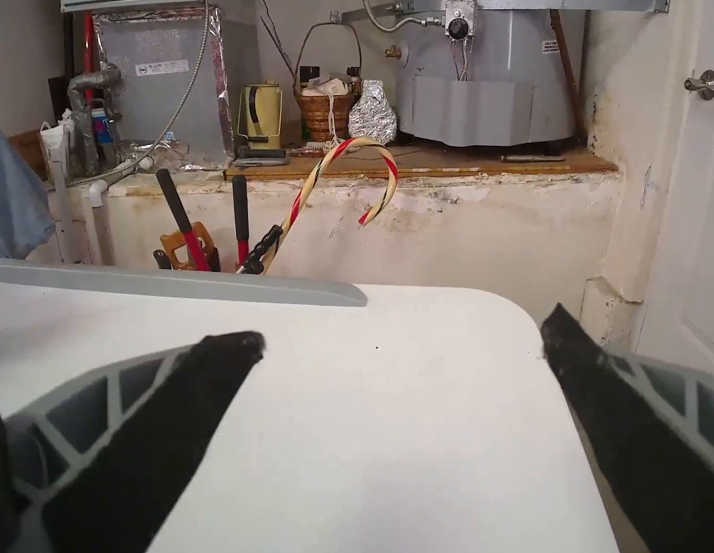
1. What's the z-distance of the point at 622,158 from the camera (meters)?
1.220
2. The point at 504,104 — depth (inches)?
46.2
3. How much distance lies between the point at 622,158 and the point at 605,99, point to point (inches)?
8.1
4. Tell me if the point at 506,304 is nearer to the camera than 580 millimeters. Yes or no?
Yes
